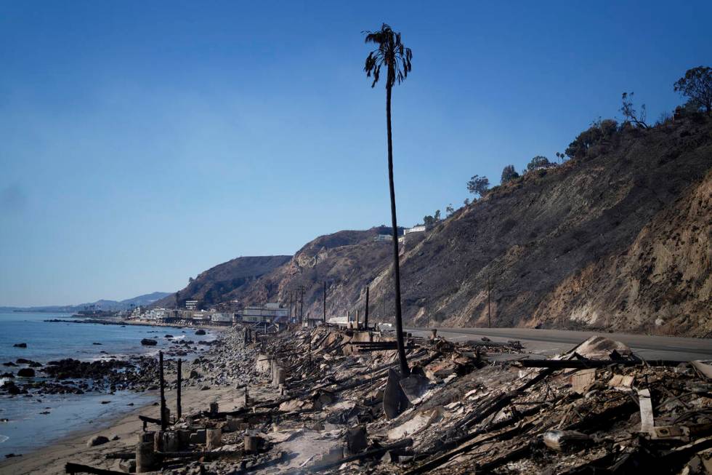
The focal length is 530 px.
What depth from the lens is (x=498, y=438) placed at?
925 cm

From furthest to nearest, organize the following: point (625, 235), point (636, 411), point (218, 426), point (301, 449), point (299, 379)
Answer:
point (625, 235) → point (299, 379) → point (218, 426) → point (301, 449) → point (636, 411)

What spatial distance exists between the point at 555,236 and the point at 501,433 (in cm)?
5224

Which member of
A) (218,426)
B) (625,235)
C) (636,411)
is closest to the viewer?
(636,411)

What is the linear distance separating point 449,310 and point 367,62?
153 feet

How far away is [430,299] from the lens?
68188mm

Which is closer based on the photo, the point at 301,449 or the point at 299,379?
the point at 301,449

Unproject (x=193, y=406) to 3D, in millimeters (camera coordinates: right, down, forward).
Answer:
(-9291, 9645, 30109)

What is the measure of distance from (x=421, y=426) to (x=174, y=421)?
45.6 feet

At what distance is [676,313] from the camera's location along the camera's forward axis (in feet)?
95.4

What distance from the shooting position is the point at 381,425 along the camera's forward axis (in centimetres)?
1422

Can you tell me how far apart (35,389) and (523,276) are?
4491 centimetres

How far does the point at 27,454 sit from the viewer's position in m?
20.9

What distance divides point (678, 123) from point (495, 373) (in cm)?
6349

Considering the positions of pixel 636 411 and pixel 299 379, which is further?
pixel 299 379

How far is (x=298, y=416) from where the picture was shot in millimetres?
18375

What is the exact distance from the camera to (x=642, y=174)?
55625 millimetres

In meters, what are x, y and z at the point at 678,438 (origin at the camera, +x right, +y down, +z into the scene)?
(4.18, 2.61, 6.82)

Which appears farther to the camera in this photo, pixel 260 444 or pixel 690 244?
pixel 690 244

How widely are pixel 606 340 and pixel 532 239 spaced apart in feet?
176

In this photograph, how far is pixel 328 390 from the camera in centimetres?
2045

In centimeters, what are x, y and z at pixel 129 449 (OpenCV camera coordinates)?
(-833, 781, 1938)

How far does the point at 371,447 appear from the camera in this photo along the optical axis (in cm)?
1180
